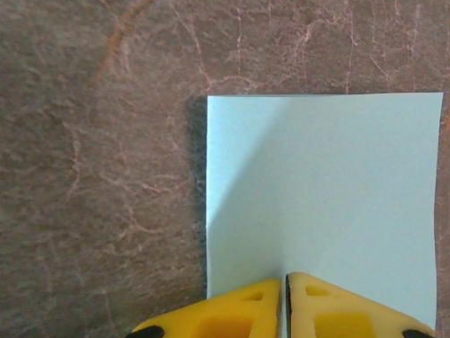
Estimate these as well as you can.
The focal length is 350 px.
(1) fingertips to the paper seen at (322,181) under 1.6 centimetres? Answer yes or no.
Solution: no
